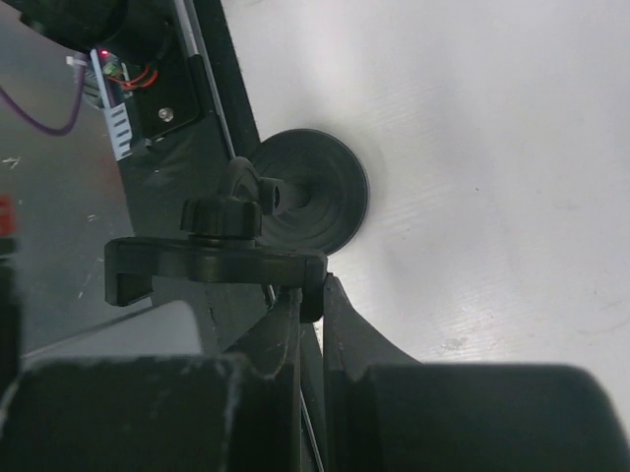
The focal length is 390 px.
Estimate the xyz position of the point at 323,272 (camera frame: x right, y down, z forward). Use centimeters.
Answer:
(0.3, 1.1, 13.7)

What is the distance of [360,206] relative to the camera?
1.069 feet

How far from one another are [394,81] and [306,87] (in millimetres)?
79

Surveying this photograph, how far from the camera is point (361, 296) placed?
0.337 metres

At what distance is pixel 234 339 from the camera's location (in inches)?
14.64

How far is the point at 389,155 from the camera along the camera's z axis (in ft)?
1.075

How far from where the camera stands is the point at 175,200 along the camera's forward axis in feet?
1.274

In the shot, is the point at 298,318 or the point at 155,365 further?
the point at 298,318

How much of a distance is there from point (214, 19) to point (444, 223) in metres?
0.300

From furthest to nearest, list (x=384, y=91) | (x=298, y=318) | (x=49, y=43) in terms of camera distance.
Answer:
(x=49, y=43) → (x=384, y=91) → (x=298, y=318)

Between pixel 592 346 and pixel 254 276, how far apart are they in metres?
0.283

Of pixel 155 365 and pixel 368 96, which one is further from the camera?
pixel 368 96

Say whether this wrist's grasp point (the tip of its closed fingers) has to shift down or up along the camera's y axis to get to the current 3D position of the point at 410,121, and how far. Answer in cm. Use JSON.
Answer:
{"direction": "up", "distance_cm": 11.8}

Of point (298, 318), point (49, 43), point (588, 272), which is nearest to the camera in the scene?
point (298, 318)

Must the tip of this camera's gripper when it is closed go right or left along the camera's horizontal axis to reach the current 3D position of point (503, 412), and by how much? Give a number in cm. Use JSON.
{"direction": "right", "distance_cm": 1.7}

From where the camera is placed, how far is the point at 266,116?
36.2 centimetres

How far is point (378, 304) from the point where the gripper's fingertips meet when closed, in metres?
0.195

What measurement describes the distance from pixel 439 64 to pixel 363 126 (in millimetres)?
78

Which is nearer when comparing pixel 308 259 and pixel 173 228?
pixel 308 259

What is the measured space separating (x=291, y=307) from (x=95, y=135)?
0.412 m

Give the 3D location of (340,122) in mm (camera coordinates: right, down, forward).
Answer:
(21, -105, 340)

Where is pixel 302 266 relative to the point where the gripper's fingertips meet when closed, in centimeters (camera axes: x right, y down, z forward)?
(-0.3, -0.9, -1.5)

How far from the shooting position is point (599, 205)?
0.281m

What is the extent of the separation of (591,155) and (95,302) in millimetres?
488

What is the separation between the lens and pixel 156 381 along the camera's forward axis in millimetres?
33

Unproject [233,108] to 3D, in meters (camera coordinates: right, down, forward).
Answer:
(-0.080, -0.129, 0.374)

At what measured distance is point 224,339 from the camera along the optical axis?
0.374 m
